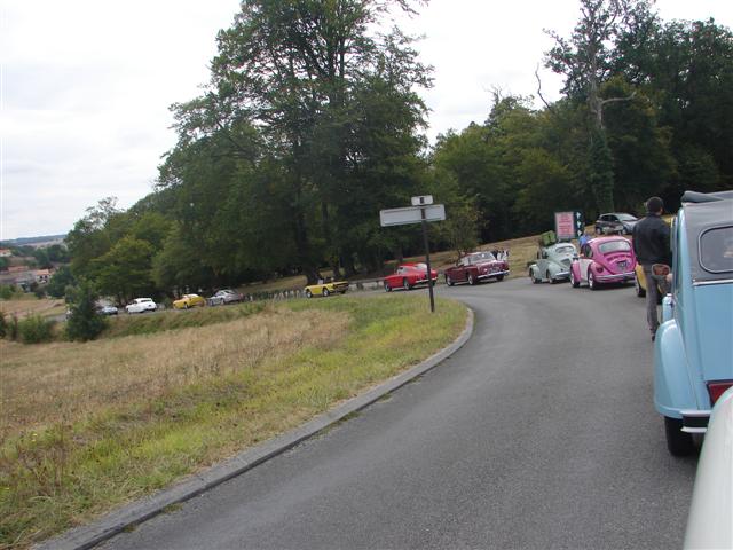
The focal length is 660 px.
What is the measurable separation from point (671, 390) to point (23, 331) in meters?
69.3

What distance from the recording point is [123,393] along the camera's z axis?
48.2 ft

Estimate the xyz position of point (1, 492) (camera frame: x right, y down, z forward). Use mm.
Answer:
(-3104, 1847, 5602)

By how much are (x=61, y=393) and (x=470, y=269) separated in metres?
20.5

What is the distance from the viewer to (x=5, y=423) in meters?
12.7

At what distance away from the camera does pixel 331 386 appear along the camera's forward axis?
9.46 meters

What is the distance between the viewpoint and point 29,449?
761 cm

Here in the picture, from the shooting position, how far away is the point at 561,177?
65.3 m

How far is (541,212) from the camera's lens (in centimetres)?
6812

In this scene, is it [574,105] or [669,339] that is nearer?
[669,339]

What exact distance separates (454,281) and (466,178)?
136 feet

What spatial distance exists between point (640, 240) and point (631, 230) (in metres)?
0.33

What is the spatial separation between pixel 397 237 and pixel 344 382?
39.5 meters

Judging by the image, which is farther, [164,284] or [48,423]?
[164,284]

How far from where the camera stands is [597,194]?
56719mm

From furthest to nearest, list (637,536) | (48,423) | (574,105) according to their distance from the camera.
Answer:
(574,105) > (48,423) > (637,536)

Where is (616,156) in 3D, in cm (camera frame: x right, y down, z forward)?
(2385, -1130, 6275)

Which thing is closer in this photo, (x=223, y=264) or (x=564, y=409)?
(x=564, y=409)

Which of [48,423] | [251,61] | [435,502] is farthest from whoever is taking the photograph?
[251,61]

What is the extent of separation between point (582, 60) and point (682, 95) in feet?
67.4

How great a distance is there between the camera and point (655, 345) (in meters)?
5.46

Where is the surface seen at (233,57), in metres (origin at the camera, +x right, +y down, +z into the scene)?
(-9.52, -15.48, 46.97)

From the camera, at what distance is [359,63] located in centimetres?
4912
